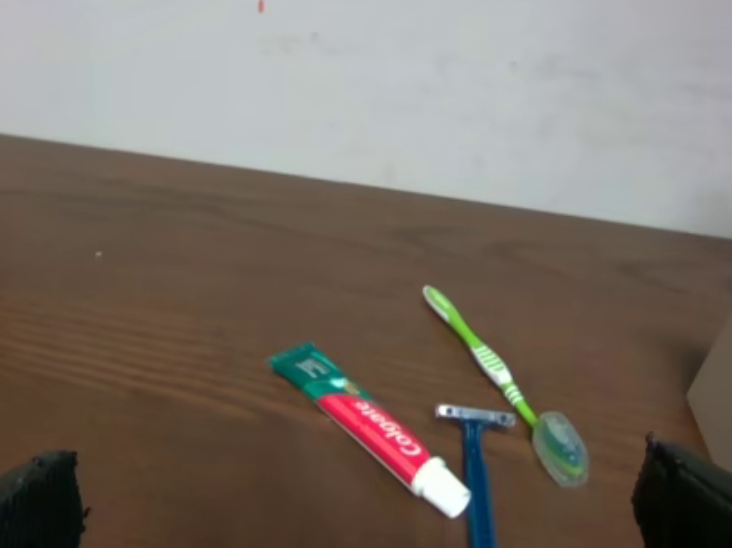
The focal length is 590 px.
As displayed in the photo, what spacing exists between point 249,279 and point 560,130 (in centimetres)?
34.1

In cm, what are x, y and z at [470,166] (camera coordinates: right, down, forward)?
(10.7, -11.1, 60.7)

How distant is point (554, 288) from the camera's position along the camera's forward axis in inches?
19.13

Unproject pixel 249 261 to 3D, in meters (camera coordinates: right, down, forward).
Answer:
(-0.095, -0.010, 0.474)

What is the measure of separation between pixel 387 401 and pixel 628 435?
5.62 inches

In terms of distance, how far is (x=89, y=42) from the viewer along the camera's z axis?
59.1 centimetres

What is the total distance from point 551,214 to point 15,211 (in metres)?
0.518

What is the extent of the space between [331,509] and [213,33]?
47.4 centimetres

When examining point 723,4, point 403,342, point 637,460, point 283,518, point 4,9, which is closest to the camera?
point 283,518

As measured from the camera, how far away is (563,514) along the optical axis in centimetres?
29.4

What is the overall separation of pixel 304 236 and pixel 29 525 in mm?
442

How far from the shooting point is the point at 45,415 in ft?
1.023

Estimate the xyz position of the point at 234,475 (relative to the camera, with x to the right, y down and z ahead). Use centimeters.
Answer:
(-6.6, 10.2, 29.3)

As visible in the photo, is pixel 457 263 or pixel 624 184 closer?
pixel 457 263

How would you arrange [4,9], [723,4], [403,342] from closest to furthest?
[403,342]
[723,4]
[4,9]

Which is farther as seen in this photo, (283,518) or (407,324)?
(407,324)

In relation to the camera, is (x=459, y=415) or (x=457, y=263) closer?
(x=459, y=415)

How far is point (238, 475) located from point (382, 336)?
0.147 m

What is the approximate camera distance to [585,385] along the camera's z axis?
382 mm

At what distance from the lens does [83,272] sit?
43.7cm

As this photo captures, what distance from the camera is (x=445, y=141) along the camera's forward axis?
596 mm

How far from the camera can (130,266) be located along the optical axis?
45.1 centimetres

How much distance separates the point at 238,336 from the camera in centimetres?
38.9
